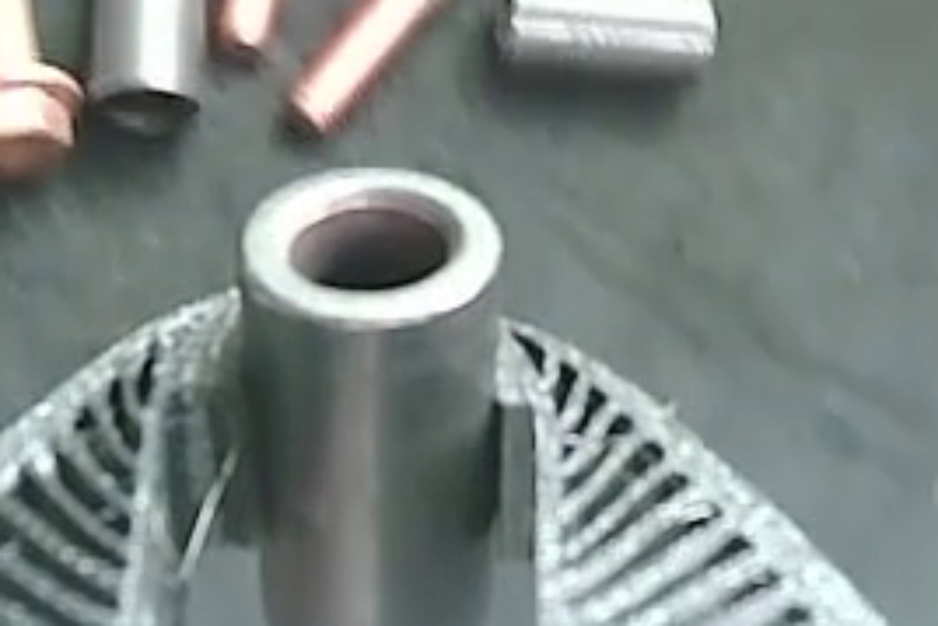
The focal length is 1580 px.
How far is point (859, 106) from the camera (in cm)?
29.6
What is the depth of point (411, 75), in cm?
28.3
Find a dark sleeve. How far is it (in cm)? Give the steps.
Position in the image: (372, 463)
Edges: (238, 423), (500, 429)
Size in the image = √((500 - 238)² + (429 - 423)²) = 262 px
True size ≈ 2.0 cm
Depth = focal length × true size / size in the image = 1580 × 2.0 / 262 = 12.1 cm
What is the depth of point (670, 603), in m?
0.095
